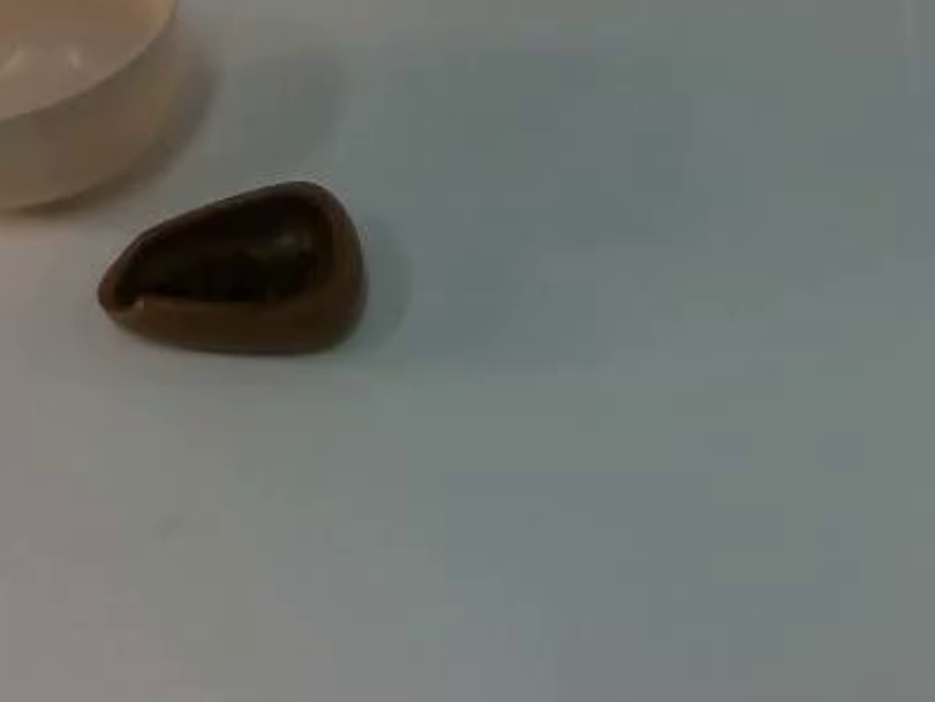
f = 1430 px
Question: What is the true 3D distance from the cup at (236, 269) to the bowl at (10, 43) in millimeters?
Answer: Straight line: 187 millimetres.

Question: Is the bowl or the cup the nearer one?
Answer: The cup, I think.

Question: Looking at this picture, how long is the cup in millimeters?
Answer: I'd put the cup at 92 millimetres.

